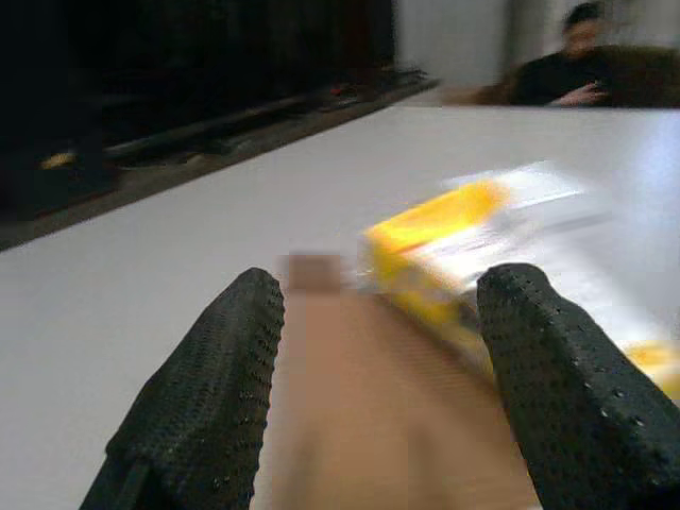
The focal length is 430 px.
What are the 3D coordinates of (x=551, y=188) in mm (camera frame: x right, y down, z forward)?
(220, -68, 443)

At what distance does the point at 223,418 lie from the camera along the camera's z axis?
61mm

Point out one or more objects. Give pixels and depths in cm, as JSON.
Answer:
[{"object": "yellow package", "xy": [446, 239], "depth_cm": 29.6}]

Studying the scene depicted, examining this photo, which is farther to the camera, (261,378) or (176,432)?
(261,378)

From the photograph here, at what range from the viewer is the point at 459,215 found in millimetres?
309

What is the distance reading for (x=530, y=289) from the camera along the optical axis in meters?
0.083

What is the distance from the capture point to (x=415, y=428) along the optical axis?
23.4cm

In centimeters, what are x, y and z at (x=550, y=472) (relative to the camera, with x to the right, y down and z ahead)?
(3.4, 3.5, 6.8)

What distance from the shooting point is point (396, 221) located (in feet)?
1.022

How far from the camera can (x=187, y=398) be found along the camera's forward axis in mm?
60

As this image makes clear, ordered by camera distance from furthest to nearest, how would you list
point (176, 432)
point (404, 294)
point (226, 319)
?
point (404, 294), point (226, 319), point (176, 432)

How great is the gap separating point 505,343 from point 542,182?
428mm

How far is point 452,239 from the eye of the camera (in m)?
0.295

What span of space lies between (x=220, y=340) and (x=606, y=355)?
0.061 metres

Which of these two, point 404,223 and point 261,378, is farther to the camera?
point 404,223

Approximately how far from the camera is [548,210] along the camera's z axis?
1.366 feet
